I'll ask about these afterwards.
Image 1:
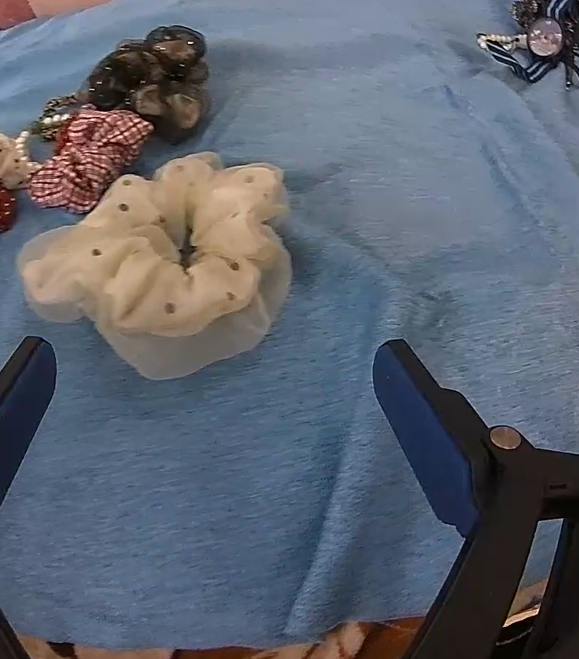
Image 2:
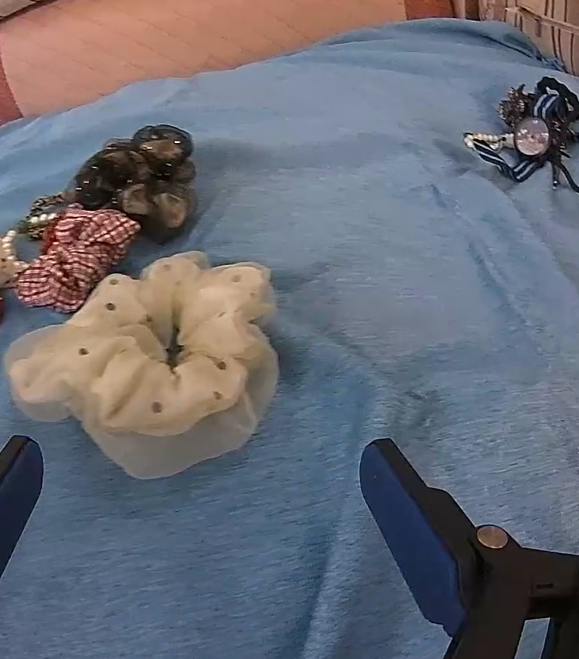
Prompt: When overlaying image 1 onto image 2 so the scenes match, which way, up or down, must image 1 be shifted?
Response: down

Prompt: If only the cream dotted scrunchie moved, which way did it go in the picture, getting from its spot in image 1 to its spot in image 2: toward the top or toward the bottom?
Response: toward the bottom

